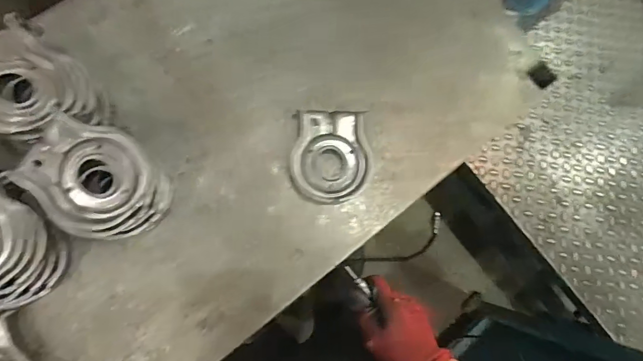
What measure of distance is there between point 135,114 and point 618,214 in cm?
119.1

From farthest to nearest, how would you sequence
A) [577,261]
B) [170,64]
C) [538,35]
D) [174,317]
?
[538,35] → [577,261] → [170,64] → [174,317]

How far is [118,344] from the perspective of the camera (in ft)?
1.519

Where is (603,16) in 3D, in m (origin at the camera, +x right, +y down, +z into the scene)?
(0.883, -0.514, 1.199)

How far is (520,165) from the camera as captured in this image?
101.7cm

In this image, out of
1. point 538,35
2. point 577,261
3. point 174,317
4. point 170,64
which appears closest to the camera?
point 174,317

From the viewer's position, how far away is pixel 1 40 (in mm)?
433

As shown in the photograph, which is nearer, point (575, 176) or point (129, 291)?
point (129, 291)

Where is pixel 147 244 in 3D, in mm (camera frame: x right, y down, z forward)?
(-218, 81, 481)

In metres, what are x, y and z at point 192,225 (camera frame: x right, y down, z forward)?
(-0.165, 0.058, 0.492)

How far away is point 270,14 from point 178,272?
37.4 centimetres

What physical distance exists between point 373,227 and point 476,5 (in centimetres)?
37.1

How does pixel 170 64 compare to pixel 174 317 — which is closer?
pixel 174 317

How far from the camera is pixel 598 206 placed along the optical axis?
1.029m

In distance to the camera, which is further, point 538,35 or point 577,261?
point 538,35

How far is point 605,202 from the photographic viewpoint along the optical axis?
1.047 metres

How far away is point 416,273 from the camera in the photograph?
4.326ft

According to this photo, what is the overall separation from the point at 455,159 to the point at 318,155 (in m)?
0.197

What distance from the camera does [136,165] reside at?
40.9cm

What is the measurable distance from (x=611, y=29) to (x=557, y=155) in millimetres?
506

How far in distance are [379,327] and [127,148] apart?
34.1cm

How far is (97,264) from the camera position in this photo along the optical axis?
47.4 centimetres

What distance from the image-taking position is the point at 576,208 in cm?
103.8
